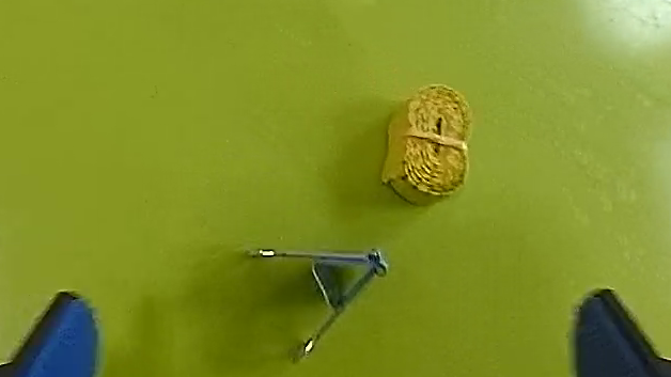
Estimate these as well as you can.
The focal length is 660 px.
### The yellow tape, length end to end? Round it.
3 cm

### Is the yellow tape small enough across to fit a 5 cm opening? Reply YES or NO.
YES

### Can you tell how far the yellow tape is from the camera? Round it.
17 cm

